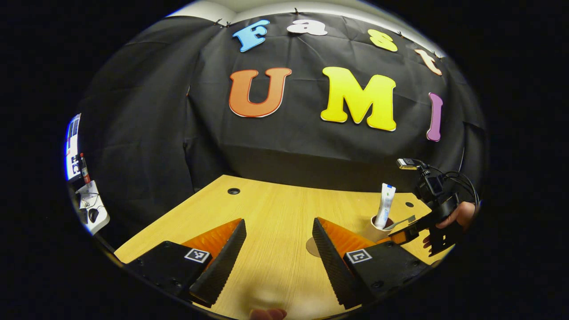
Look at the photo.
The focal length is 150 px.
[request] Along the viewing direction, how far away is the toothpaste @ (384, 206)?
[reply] approx. 27 cm
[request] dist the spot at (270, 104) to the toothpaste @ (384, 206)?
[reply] approx. 59 cm
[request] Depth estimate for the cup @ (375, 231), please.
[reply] approx. 25 cm
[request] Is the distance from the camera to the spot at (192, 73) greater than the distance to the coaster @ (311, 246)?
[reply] yes
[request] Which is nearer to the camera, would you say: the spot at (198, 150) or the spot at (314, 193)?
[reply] the spot at (314, 193)
